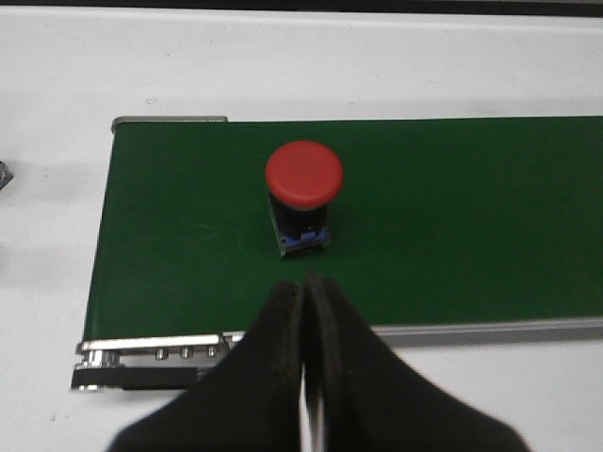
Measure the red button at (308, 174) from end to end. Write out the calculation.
Actual span ~ 3.8 cm
Edge pixels: (266, 174), (342, 174)
Span in the image = 342 - 266 = 76 px
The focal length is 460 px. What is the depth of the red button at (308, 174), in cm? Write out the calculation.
Distance = focal length * actual span / span in the image = 460 * 3.8 / 76 = 23.0 cm
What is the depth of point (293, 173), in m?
0.229
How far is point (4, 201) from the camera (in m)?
0.367
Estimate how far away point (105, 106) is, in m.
0.413
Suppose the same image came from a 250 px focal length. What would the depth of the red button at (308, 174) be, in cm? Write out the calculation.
Distance = focal length * actual span / span in the image = 250 * 3.8 / 76 = 12.5 cm
